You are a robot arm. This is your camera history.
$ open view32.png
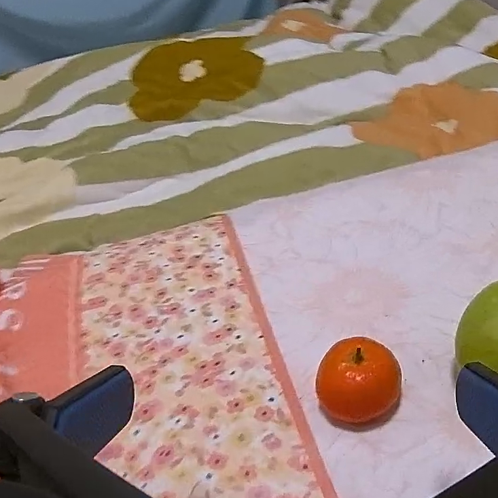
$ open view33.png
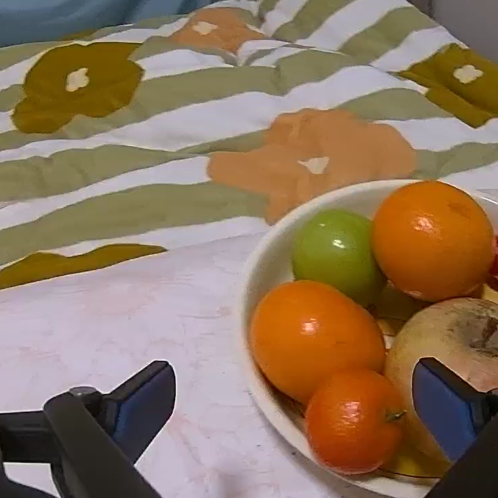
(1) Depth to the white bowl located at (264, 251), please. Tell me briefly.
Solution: Around 27.1 centimetres.
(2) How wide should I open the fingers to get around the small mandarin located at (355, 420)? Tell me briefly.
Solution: Something like 3.5 centimetres.
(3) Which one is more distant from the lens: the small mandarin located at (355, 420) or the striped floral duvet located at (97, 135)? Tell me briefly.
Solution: Probably the striped floral duvet.
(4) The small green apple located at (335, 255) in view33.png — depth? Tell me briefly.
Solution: Roughly 24.8 centimetres.
